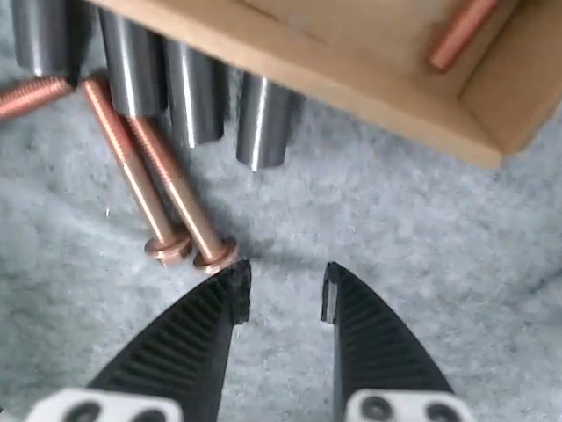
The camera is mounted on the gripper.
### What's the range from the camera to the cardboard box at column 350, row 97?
10.2 cm or so.

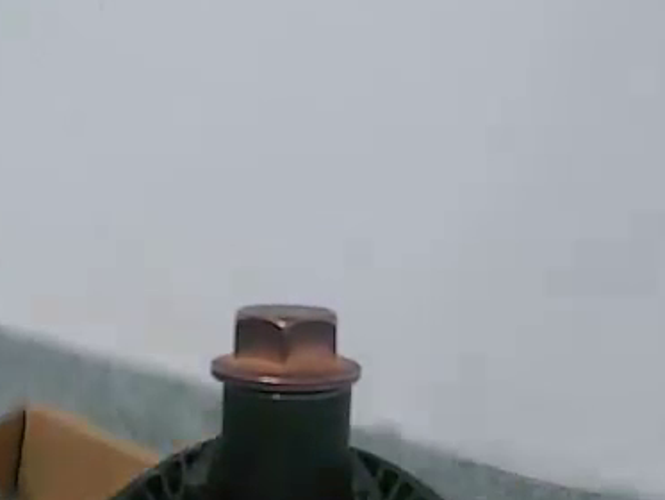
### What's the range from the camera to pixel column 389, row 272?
37.2 cm or so.

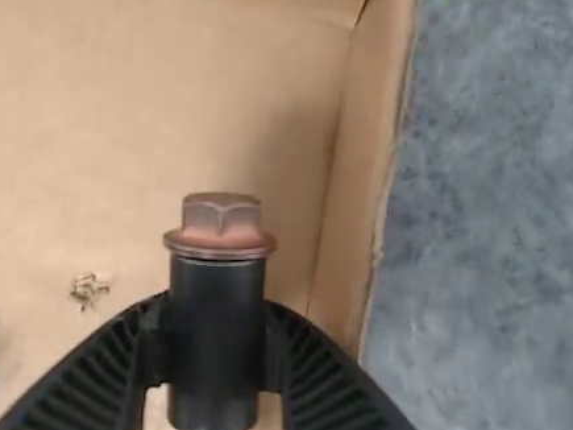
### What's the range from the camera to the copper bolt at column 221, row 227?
11.1 cm or so.

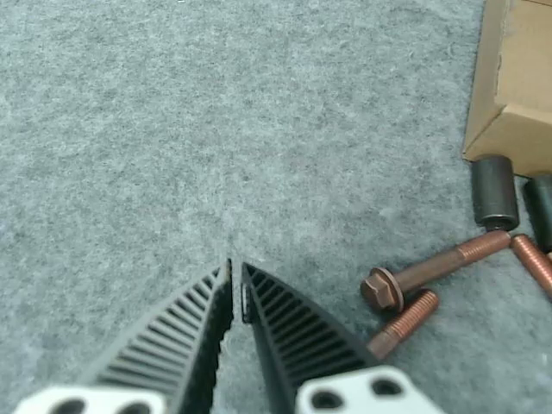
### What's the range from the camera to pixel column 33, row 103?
21.3 cm or so.

